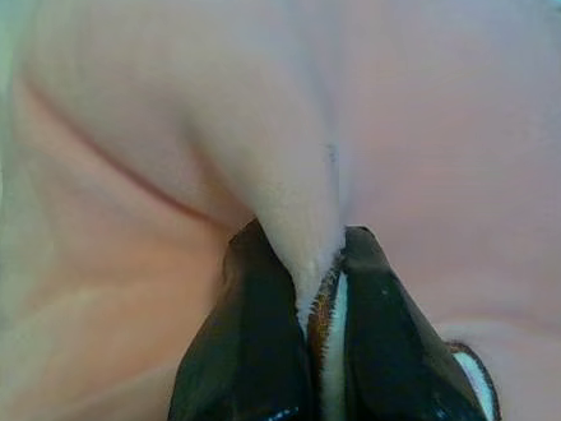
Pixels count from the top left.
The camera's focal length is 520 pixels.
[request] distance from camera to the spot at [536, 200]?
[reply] Approx. 12.9 cm.
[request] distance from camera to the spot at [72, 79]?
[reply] Approx. 11.1 cm.
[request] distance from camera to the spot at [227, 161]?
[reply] Approx. 8.8 cm.
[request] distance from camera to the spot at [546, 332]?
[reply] Approx. 11.6 cm.
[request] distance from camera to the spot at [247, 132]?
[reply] Approx. 8.6 cm.
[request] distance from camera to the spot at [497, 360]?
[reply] Approx. 10.0 cm.
